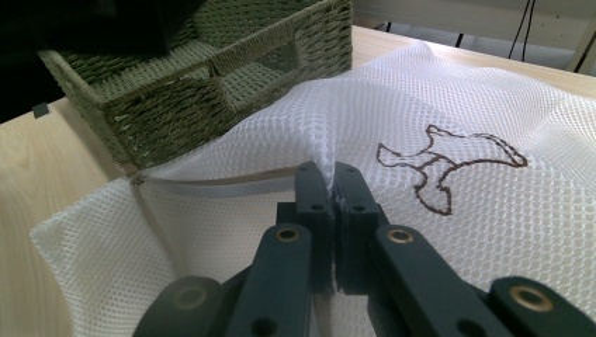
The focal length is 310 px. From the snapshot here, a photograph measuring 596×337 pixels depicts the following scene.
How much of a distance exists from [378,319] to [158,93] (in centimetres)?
21.6

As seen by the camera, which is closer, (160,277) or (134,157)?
(160,277)

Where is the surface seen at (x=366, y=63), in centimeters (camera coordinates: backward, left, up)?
(-39.8, -9.1, 13.8)

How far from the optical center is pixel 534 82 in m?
0.32

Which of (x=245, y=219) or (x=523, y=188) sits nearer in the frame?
(x=523, y=188)

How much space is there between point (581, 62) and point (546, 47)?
124 millimetres

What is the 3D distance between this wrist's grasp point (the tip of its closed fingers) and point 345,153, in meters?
0.05

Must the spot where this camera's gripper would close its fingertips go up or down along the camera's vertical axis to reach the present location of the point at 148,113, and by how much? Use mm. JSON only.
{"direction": "up", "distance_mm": 50}

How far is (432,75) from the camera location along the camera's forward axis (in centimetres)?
36.0

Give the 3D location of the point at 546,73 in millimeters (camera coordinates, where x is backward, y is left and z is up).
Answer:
(-355, -292, 112)

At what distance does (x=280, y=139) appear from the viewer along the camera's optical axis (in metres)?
0.14

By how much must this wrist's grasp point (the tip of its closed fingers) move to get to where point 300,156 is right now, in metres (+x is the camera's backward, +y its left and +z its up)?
(-0.023, 0.008, 0.014)

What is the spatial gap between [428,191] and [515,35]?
1.36 m

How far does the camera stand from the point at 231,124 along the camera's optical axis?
275 millimetres

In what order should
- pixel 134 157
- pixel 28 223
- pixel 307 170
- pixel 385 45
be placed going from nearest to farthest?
pixel 307 170, pixel 134 157, pixel 28 223, pixel 385 45

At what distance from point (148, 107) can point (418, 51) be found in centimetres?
33.4

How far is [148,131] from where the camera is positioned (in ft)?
0.76

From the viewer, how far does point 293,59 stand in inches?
11.72

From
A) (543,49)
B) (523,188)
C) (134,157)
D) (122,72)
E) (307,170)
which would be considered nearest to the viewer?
(307,170)

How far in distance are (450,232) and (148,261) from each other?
154mm

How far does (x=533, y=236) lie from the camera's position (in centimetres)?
12.0

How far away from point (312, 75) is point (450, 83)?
0.16 m

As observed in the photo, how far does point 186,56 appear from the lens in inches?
20.99

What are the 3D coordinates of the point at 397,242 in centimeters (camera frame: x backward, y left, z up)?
(-6.9, -2.3, -1.6)

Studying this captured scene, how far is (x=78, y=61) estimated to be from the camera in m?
0.48

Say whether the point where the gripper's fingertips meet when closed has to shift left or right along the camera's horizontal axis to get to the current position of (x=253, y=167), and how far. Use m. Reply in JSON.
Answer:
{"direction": "left", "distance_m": 0.031}
